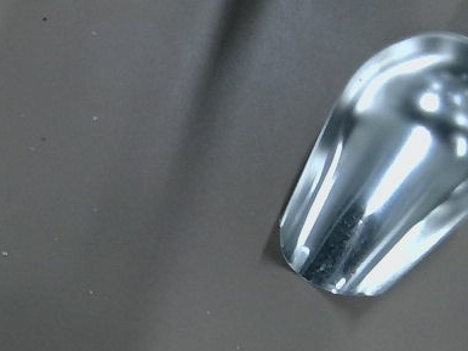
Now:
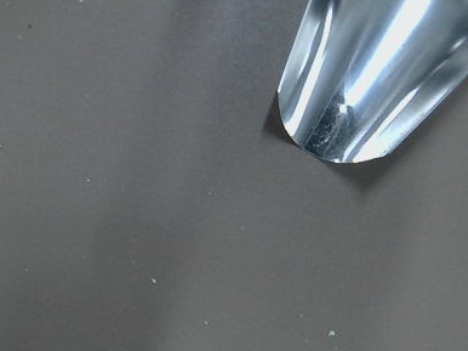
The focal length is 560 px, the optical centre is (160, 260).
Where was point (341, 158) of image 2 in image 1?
[334, 290]
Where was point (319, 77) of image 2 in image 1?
[318, 213]
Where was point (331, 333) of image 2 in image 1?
out of view
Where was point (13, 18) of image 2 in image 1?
[27, 130]
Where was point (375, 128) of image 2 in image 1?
[368, 265]
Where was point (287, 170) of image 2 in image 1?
[283, 294]
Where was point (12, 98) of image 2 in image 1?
[21, 208]
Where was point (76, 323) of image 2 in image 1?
out of view
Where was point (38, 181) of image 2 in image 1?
[42, 290]
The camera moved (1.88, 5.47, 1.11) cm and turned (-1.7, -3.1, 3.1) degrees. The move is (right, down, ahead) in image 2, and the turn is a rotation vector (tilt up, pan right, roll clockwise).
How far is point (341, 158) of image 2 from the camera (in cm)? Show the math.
In image 1: (334, 290)
Lens distortion: small
Without the rotation = (334, 290) rotated by (1.7, 3.1, -3.1) degrees = (369, 263)
Disparity in y = 263 − 158 = 105 px
Pixels from centre = 263 − 260 = 3 px
Depth = (focal length × move down − pixels from centre × move ahead) / disparity = (560 × 5.47 − 3 × 1.11) / 105 = (3063.2 − 3.33) / 105 = 3059.87 / 105 = 29.1 cm
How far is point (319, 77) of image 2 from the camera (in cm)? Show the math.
In image 1: (318, 213)
Lens distortion: small
Without the rotation = (318, 213) rotated by (1.7, 3.1, -3.1) degrees = (348, 186)
Disparity in y = 186 − 77 = 109 px
Pixels from centre = 186 − 260 = -74 px
Depth = (focal length × move down − pixels from centre × move ahead) / disparity = (560 × 5.47 − (-74) × 1.11) / 109 = (3063.2 − (-82.14)) / 109 = 3145.34 / 109 = 28.9 cm
